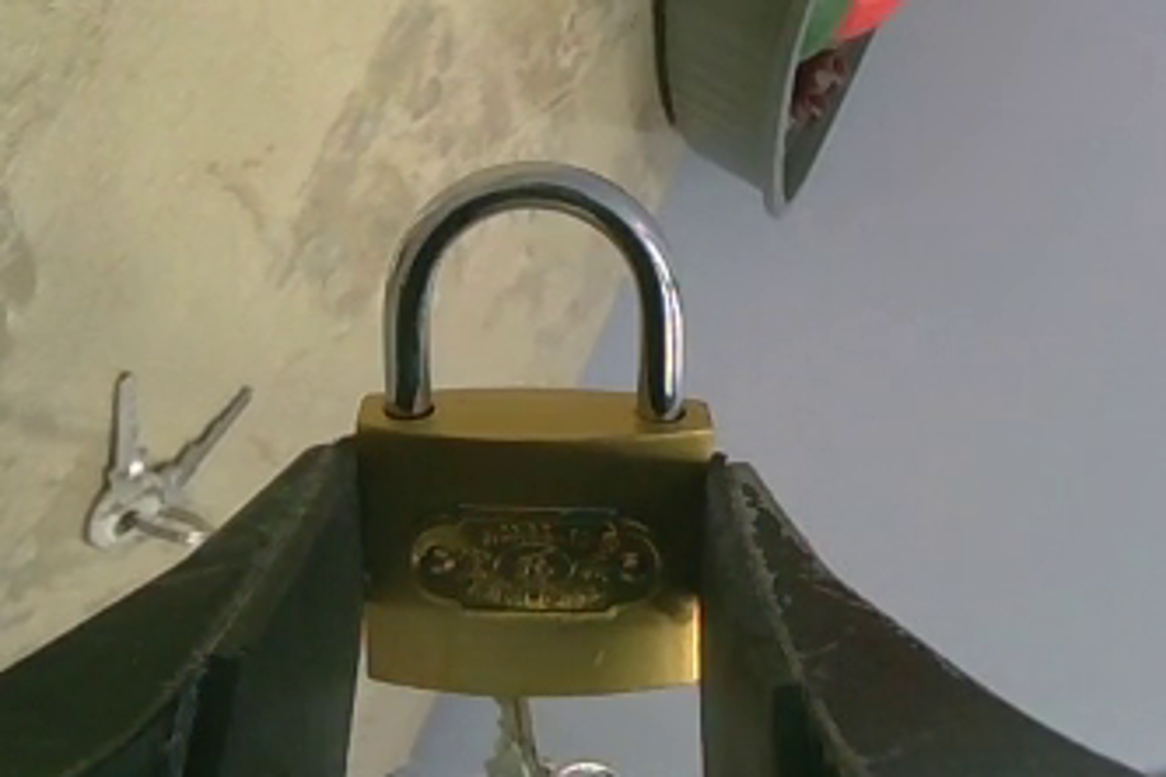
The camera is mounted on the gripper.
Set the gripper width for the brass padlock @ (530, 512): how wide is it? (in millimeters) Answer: About 36 mm
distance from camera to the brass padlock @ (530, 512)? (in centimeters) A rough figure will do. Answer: About 14 cm
